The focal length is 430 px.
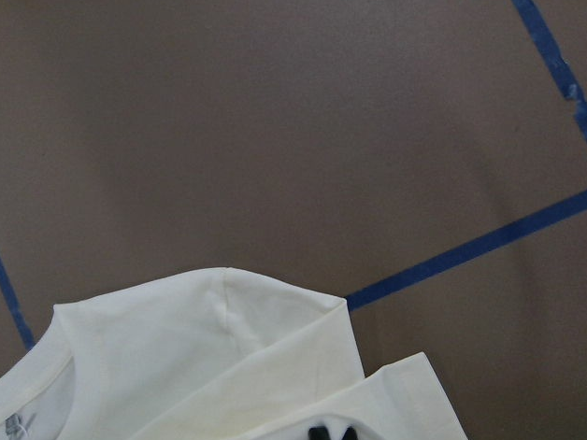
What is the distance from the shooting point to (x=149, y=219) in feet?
0.985

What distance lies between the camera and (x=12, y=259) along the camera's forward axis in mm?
325

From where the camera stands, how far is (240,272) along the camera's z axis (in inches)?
11.11

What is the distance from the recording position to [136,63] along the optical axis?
0.302 metres

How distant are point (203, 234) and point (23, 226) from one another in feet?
0.473

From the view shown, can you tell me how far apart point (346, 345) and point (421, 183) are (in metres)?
0.108

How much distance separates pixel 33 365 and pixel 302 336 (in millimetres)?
200

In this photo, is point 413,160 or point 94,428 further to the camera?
point 94,428

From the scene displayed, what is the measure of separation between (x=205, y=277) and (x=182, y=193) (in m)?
0.059

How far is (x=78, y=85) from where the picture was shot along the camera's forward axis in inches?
12.29

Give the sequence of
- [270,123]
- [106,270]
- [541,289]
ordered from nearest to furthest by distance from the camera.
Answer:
1. [541,289]
2. [270,123]
3. [106,270]

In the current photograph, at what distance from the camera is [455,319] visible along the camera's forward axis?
25.5cm

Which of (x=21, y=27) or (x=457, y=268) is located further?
(x=21, y=27)

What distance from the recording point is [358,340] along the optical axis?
26.8 cm

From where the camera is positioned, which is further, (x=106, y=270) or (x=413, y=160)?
(x=106, y=270)

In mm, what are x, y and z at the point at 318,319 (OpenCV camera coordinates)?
(15, 62, 269)

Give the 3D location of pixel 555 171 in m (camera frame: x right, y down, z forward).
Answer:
(0.148, -0.027, 0.243)

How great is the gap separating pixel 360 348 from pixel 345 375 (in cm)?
1.8

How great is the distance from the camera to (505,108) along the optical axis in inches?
9.80

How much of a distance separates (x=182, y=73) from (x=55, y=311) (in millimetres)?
190

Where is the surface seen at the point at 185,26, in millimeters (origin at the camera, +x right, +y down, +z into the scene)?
(-73, -131, 293)

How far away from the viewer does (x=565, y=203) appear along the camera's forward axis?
0.794 ft

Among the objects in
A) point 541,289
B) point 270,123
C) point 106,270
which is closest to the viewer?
point 541,289
